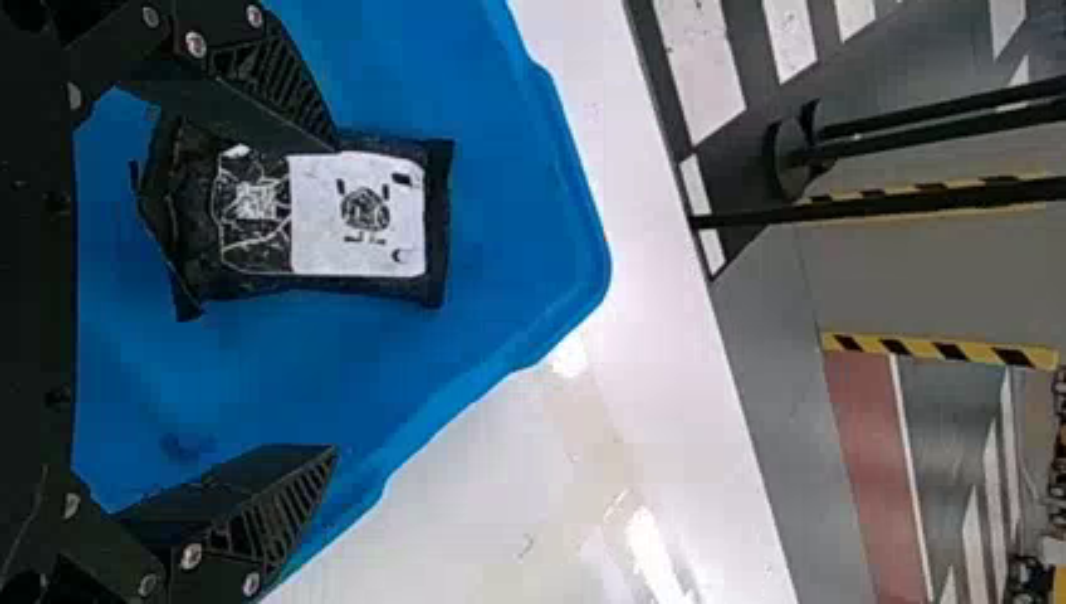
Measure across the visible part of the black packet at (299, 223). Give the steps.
True size ≈ 12.7 cm
Edges: (142, 216), (448, 230)
Apparent size = √((448 − 142)² + (230 − 216)²) = 306 px
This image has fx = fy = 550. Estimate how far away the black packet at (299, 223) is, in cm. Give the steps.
Distance from the camera = focal length × true size / apparent size = 550 × 12.7 / 306 = 22.8 cm
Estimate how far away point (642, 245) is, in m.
0.42
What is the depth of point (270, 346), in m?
0.26
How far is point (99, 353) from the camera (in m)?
0.21
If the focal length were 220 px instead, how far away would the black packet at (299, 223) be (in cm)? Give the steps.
Distance from the camera = focal length × true size / apparent size = 220 × 12.7 / 306 = 9.1 cm
